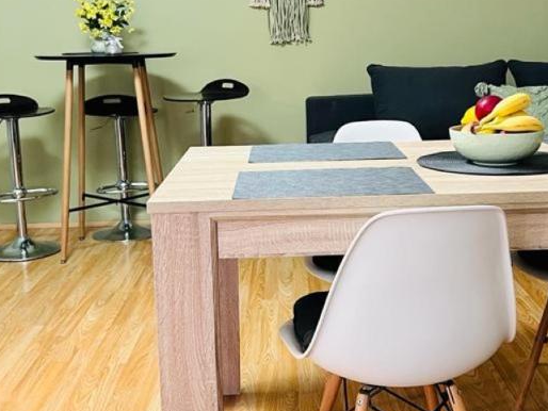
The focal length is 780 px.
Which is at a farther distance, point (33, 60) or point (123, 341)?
point (33, 60)

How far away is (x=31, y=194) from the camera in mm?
4289

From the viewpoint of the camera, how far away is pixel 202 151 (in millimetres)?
2403

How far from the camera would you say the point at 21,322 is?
333 cm

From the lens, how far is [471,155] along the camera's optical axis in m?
1.99

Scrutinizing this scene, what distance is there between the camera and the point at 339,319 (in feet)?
5.16

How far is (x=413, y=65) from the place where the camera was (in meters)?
4.66

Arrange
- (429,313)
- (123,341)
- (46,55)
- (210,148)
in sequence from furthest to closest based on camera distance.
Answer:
(46,55) > (123,341) > (210,148) > (429,313)

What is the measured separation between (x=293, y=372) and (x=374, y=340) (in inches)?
49.0

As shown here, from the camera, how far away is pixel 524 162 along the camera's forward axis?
202 cm

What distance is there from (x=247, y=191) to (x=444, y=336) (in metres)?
0.53

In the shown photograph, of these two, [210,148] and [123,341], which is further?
[123,341]

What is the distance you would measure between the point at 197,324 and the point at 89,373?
1202 mm

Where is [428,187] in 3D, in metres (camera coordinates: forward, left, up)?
(1.79, -0.35, 0.04)

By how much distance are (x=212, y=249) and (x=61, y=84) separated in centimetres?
327

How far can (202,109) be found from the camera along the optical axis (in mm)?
4251

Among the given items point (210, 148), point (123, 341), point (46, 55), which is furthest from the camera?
point (46, 55)

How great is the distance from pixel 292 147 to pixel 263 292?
54.9 inches

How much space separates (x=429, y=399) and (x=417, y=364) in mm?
597

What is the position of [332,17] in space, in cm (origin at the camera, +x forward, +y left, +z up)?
(459, -35, 112)

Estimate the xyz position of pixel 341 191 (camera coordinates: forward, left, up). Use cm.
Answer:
(175, -15, 3)

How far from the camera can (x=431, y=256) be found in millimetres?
1511

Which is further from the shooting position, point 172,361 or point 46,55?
point 46,55
